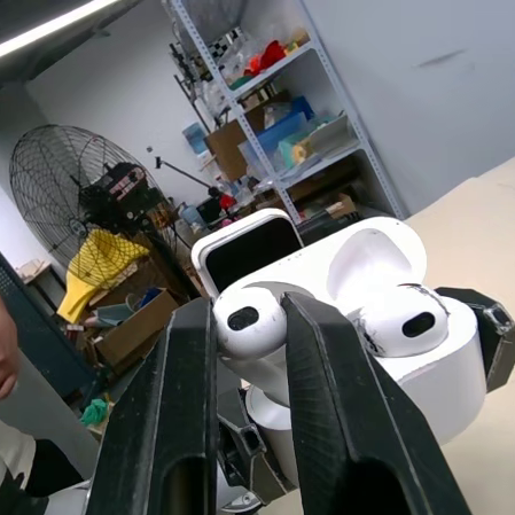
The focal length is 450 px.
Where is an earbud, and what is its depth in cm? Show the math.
Location: (404, 321)
Edges: (391, 289), (415, 355)
Apparent size = sqrt((415 - 391)^2 + (355 - 289)^2) = 70 px
Physical size: about 1.7 cm
Distance from the camera = focal length * physical size / apparent size = 450 * 1.7 / 70 = 10.9 cm
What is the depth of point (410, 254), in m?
0.113
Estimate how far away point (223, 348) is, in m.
0.097
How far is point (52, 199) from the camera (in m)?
1.182
